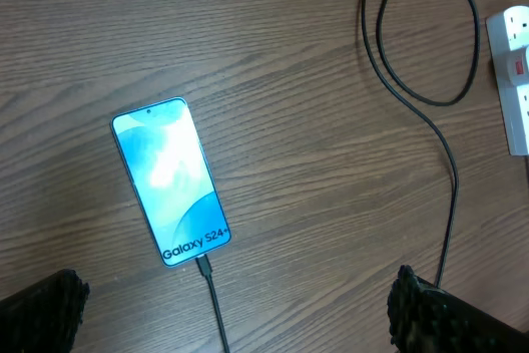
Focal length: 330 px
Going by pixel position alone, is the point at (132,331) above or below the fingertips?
Below
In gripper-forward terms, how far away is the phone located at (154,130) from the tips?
Around 23.1 centimetres
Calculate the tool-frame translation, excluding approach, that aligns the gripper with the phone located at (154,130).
8.4 centimetres left / 3.0 centimetres down
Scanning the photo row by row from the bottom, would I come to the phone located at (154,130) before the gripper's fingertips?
No
